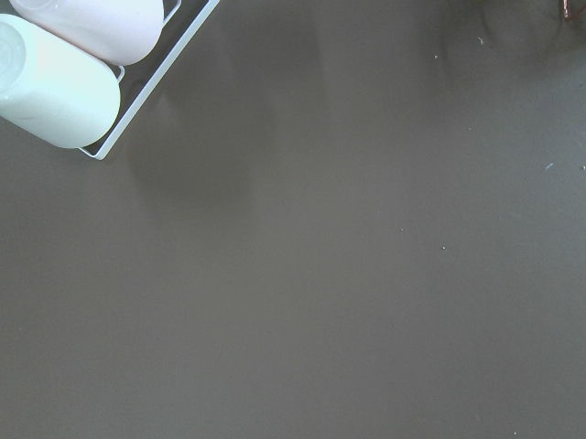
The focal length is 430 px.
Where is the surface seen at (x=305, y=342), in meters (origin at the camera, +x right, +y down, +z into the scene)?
(0.011, 0.112, 0.395)

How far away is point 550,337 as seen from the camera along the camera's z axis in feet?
1.282

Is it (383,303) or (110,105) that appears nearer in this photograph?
(110,105)

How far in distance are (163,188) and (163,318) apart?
0.403ft

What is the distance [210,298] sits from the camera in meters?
0.400

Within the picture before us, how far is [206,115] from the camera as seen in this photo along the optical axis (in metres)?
0.409

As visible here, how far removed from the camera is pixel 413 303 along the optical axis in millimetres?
395

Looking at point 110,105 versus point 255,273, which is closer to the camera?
point 110,105

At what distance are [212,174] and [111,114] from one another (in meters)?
0.109

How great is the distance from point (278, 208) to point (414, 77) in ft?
0.593

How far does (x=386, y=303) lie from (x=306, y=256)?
86 millimetres

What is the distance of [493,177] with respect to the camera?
40.0 cm

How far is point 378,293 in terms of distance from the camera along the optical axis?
39.7cm

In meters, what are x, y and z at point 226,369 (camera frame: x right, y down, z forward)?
(-0.062, 0.137, 0.396)

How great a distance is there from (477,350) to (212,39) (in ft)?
1.268

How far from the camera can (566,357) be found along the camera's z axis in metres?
0.390

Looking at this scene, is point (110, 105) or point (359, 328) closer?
point (110, 105)

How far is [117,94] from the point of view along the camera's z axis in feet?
1.071

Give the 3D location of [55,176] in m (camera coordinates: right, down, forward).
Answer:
(-0.229, -0.043, 0.409)

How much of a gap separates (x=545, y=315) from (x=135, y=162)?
410mm

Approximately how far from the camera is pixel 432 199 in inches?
15.76
